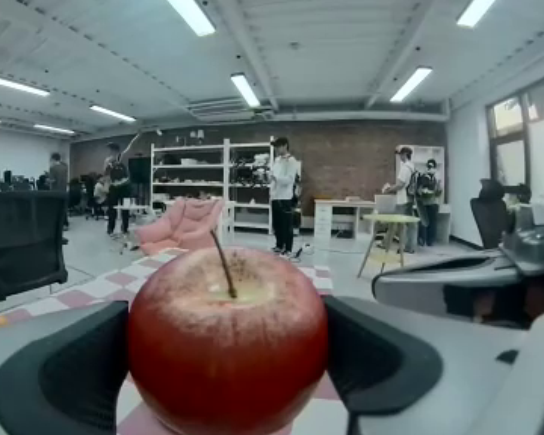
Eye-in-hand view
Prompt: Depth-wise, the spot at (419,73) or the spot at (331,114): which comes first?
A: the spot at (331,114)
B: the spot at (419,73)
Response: B

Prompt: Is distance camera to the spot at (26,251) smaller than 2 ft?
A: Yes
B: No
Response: B

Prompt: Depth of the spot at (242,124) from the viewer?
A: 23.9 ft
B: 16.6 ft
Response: B

